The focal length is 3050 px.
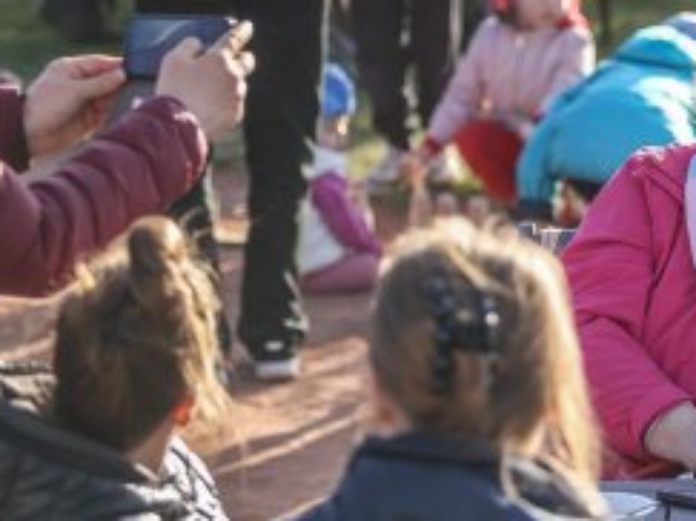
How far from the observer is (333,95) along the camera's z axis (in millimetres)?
9120

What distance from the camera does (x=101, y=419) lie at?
3668 millimetres

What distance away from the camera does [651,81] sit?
271 inches

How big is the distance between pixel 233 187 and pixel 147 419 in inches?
264

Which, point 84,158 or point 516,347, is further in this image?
point 84,158

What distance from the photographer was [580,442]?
316 cm

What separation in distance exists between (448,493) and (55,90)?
139 centimetres

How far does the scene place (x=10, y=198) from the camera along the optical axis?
12.0 ft

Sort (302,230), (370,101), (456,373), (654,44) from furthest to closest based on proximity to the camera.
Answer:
(370,101) > (302,230) > (654,44) > (456,373)

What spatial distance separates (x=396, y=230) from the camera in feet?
32.4

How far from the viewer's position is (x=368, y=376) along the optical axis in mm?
3124

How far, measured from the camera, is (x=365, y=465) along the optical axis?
305 cm

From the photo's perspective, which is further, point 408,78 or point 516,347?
point 408,78

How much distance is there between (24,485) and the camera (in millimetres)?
3607

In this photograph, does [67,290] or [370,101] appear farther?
[370,101]

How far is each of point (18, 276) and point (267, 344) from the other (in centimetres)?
441

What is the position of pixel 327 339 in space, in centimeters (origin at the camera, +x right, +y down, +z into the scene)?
(-6, 22, 862)

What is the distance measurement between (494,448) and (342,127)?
6.09m

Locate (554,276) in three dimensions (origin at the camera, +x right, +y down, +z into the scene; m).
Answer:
(0.21, 0.02, 3.12)

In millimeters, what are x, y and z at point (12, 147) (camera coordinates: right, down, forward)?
(-463, -157, 4247)

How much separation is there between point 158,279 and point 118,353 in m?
0.10

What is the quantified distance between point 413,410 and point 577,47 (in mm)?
5886

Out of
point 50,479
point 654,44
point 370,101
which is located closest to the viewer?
point 50,479
